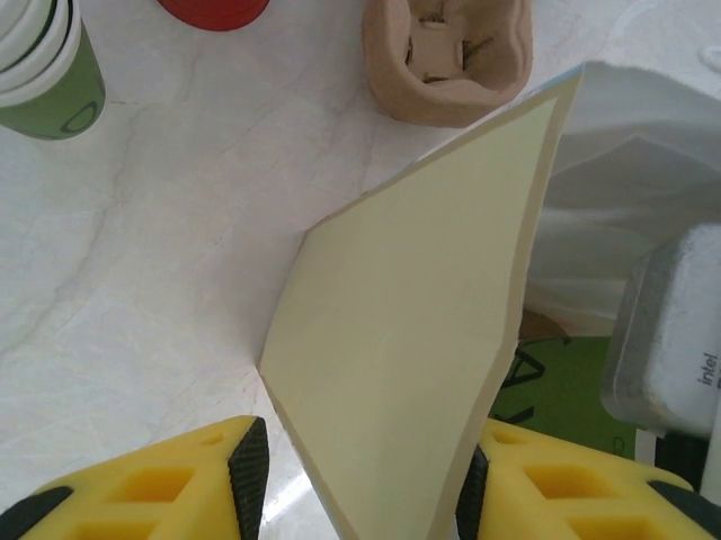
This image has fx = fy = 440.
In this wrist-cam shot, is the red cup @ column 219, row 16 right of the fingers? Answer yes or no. no
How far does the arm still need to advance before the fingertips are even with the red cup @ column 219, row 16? 0.284 meters
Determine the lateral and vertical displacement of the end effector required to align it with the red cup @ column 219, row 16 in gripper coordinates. left: 0.094 meters / up: 0.098 meters
